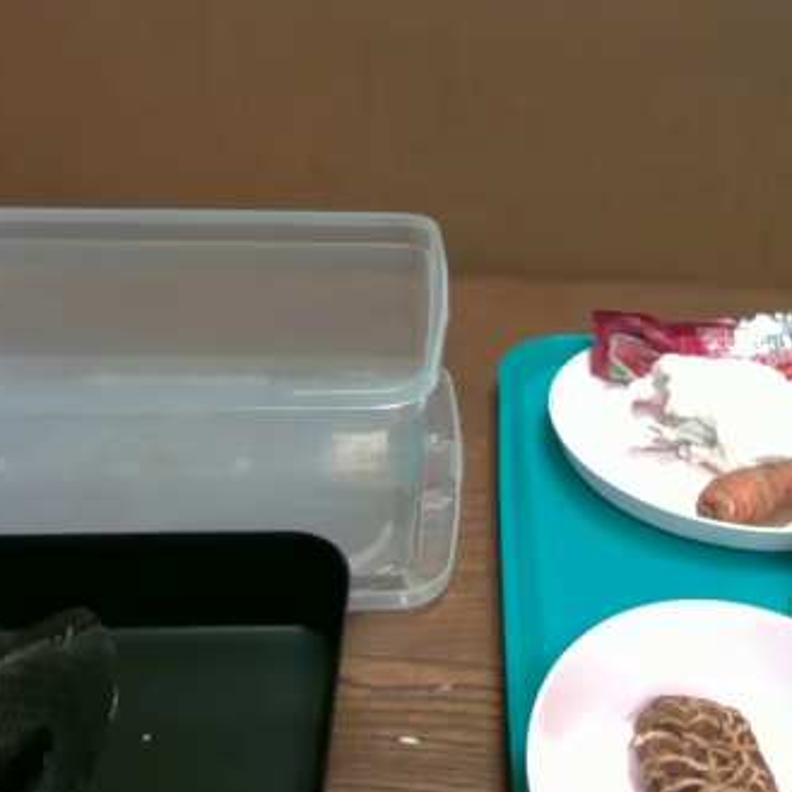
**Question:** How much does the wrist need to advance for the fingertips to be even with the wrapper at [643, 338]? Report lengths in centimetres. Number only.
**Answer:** 33.5

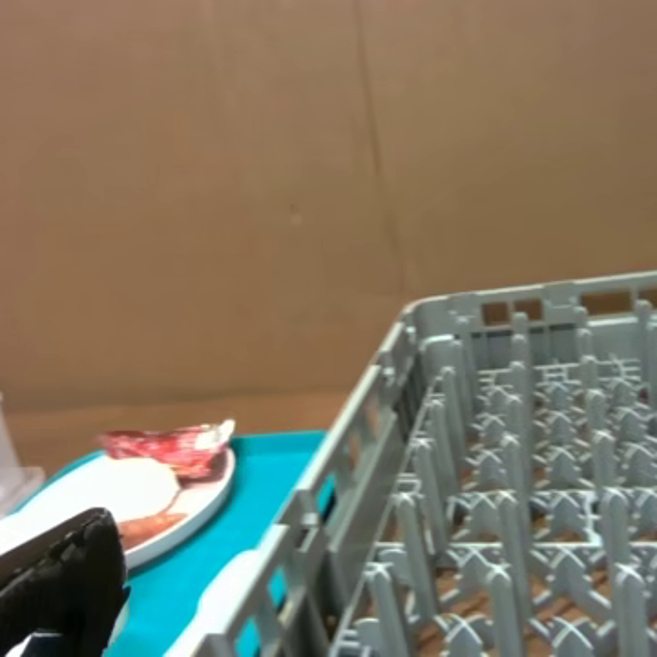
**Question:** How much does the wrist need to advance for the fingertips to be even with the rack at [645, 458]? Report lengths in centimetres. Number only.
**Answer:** 26.7

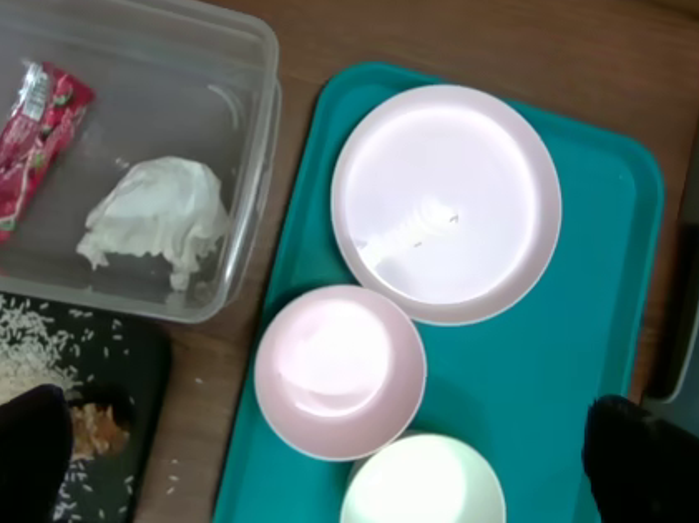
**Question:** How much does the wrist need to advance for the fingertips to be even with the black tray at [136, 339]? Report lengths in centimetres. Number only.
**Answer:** 25.0

